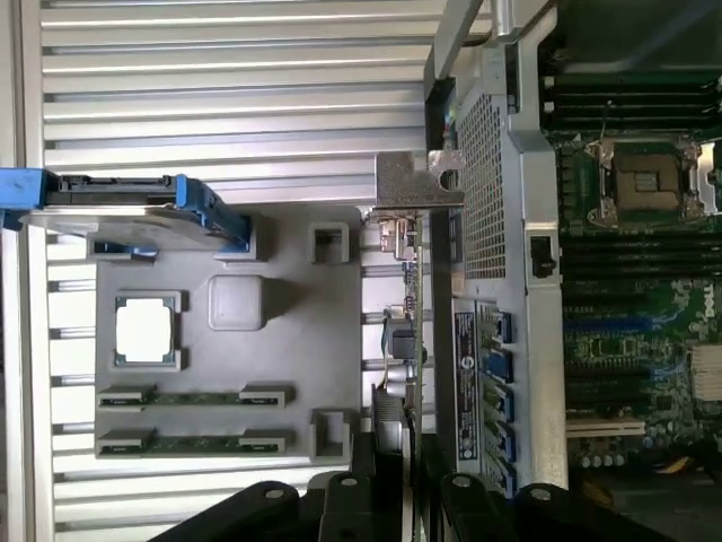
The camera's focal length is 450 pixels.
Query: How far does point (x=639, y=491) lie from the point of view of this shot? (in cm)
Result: 31.1
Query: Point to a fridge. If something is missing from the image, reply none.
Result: none
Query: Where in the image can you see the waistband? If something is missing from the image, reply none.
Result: none
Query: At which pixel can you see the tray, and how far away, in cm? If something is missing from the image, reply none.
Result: (x=281, y=374), 36.8 centimetres
